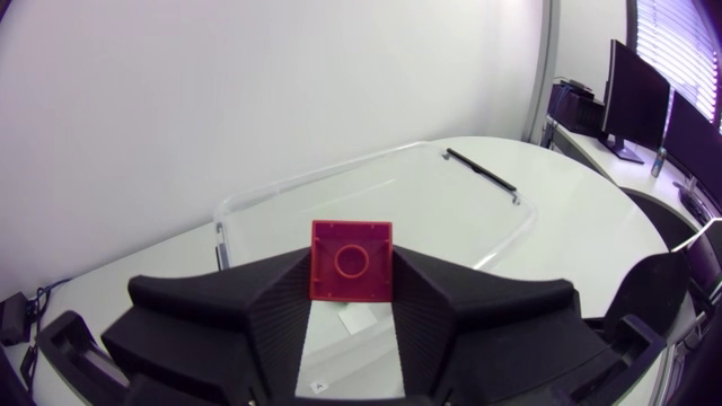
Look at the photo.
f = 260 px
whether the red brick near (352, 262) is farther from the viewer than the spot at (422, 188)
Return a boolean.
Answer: False
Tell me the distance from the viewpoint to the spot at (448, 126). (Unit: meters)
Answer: 0.81 m
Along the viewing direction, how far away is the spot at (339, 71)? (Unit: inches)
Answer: 20 in
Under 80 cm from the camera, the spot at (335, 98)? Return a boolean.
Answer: True
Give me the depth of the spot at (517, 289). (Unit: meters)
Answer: 0.04 m
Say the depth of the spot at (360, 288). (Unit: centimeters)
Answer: 9 cm
